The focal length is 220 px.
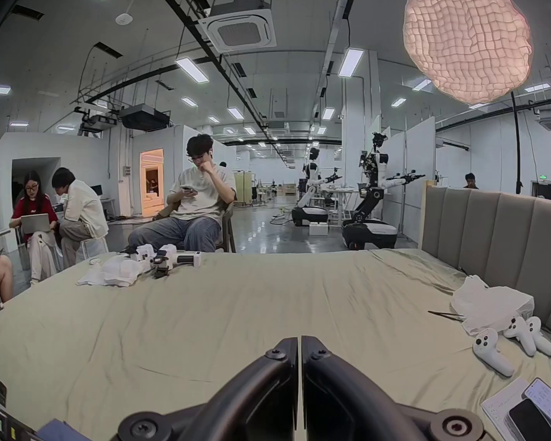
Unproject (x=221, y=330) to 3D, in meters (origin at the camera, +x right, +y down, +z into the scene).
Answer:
(-0.137, 0.258, 0.472)

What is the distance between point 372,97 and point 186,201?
599.1 cm

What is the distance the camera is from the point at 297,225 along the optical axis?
428.6cm

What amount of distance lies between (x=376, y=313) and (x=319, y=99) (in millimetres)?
7528

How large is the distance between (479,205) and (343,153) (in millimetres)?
5539

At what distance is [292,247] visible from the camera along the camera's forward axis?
9.668 feet

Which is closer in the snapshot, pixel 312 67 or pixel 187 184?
pixel 187 184

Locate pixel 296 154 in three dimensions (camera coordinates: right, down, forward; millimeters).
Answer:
(685, -2253, 7304)

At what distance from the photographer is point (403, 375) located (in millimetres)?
283

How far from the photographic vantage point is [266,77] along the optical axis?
6269 mm

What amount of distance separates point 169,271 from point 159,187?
7306mm

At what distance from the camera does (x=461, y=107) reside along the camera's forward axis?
4939 mm

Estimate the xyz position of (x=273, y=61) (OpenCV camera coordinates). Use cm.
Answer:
(-21.3, -487.4, 563.8)

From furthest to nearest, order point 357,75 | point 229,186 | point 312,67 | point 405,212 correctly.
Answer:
point 312,67, point 357,75, point 405,212, point 229,186

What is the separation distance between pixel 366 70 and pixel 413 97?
207.1 centimetres

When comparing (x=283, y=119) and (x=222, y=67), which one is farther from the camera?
(x=283, y=119)

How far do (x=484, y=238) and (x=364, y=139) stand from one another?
18.926 feet

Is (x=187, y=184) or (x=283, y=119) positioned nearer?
(x=187, y=184)

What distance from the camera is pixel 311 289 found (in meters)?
0.68

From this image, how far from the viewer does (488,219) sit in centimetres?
52.4

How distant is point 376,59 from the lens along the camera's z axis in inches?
193.68

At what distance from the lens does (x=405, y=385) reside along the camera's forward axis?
0.26m

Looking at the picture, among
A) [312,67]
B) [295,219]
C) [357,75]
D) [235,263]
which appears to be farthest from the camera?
[312,67]
